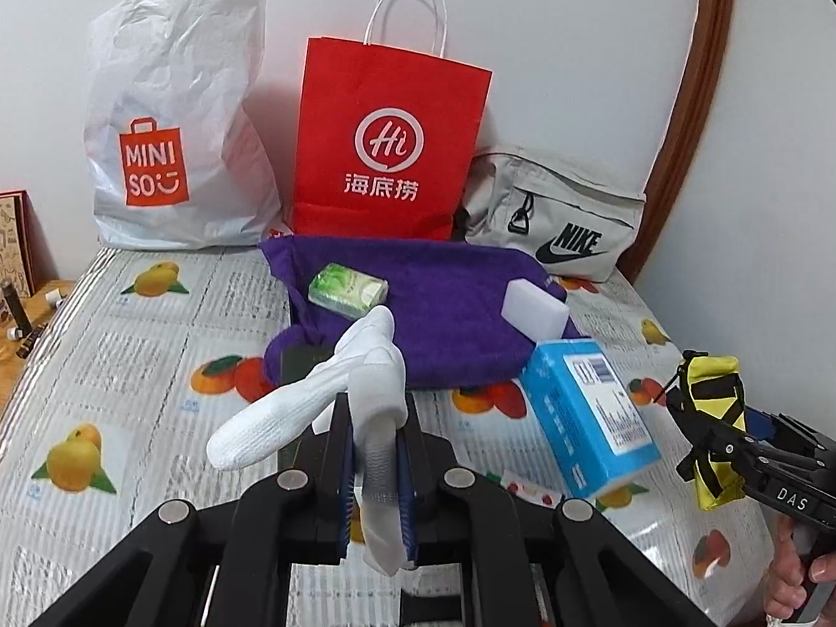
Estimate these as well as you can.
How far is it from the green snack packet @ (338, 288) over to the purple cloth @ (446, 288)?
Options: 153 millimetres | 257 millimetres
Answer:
153 millimetres
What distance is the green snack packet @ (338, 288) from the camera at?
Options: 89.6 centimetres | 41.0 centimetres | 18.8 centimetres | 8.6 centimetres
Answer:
41.0 centimetres
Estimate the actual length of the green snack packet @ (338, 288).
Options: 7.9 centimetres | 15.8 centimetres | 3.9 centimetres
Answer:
7.9 centimetres
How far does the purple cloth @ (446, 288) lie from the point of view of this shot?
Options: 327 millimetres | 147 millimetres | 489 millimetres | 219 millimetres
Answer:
489 millimetres
